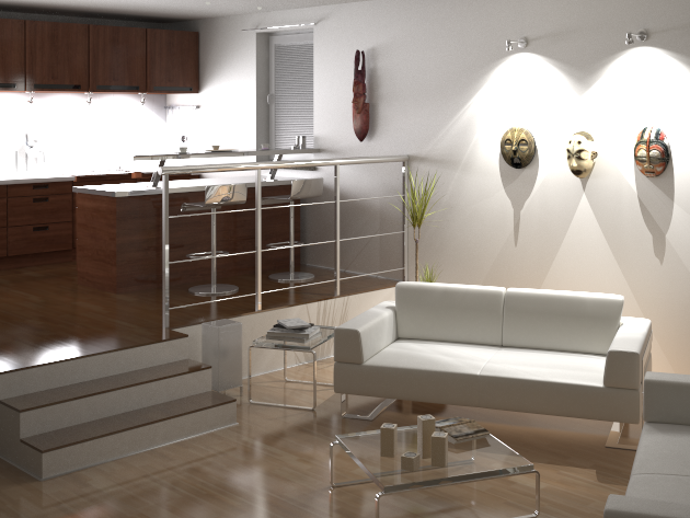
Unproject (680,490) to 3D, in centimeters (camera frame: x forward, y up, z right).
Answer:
(381, -89, 130)

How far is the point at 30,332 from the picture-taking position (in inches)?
250

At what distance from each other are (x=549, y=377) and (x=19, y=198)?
535 centimetres

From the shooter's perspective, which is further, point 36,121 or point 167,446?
point 36,121

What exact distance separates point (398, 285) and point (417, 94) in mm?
1986

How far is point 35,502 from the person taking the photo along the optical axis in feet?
16.0

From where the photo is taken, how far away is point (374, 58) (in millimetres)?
7976

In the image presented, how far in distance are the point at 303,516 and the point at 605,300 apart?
2330 mm

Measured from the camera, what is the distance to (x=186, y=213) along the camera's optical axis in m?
7.93

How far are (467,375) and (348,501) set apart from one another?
3.67 ft

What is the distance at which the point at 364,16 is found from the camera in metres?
8.00

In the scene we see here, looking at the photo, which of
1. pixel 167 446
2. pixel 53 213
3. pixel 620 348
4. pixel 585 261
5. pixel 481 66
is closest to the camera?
pixel 620 348

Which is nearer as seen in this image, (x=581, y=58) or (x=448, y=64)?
(x=581, y=58)

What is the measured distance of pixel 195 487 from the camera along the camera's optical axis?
5.00m

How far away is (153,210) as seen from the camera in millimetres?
7723

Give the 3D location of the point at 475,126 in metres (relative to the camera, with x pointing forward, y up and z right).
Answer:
(7.26, 1.01, 1.00)

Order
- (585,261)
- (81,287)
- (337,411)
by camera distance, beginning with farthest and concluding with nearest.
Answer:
1. (81,287)
2. (585,261)
3. (337,411)

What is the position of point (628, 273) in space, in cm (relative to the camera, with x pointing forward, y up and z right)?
(645, -10, 191)

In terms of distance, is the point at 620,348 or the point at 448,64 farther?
the point at 448,64

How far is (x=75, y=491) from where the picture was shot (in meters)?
4.99

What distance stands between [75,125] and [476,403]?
19.0ft

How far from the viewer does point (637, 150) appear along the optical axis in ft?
20.4

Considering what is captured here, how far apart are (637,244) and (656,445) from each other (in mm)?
2308
